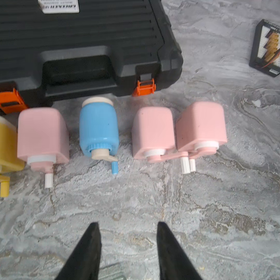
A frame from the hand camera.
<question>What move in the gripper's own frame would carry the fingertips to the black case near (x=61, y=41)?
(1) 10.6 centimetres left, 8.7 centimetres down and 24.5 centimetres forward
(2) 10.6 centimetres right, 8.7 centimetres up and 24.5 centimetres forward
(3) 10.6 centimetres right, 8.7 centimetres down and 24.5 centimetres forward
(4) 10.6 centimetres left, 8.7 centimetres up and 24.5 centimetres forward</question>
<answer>4</answer>
